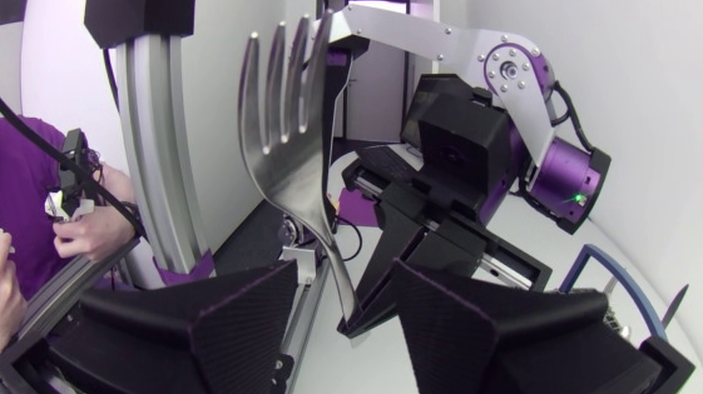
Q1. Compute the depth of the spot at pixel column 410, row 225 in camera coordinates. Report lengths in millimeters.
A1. About 161 mm.

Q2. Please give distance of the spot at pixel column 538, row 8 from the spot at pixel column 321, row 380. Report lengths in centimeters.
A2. About 172.5 cm.

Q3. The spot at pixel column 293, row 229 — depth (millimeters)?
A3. About 452 mm.

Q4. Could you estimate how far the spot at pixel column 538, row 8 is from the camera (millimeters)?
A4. About 991 mm.

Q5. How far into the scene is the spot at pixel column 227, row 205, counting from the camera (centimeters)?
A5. About 197.9 cm.

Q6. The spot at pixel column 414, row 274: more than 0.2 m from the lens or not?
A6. No.

